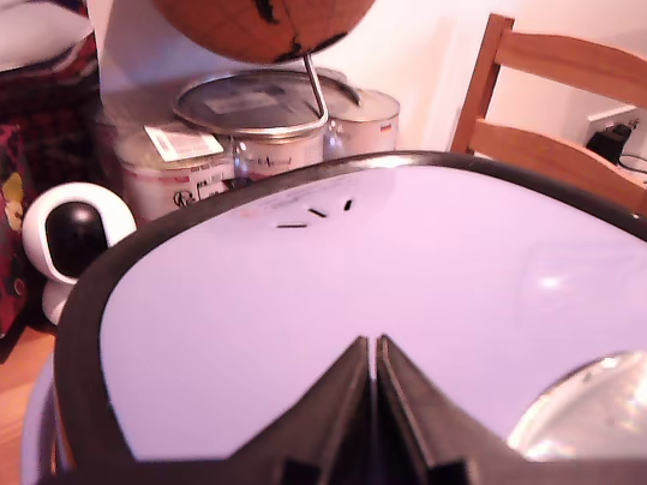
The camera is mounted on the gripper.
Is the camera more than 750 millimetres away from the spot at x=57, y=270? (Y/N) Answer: N
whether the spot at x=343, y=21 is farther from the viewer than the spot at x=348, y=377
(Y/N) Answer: Y
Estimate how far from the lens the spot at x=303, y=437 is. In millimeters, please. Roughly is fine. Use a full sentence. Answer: The z-distance from the camera to the spot at x=303, y=437 is 86 millimetres.
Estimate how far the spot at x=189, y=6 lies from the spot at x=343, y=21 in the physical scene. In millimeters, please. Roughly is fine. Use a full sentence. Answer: In the real scene, the spot at x=343, y=21 and the spot at x=189, y=6 are separated by 138 millimetres, point to point.
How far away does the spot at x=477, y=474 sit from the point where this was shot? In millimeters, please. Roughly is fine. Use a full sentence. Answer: From the viewpoint of this photo, the spot at x=477, y=474 is 55 millimetres away.
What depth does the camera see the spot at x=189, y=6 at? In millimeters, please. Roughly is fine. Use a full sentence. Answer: The camera sees the spot at x=189, y=6 at a depth of 463 millimetres.
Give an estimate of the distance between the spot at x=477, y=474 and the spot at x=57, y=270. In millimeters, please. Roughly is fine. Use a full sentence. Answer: The direct distance between the spot at x=477, y=474 and the spot at x=57, y=270 works out to 447 millimetres.
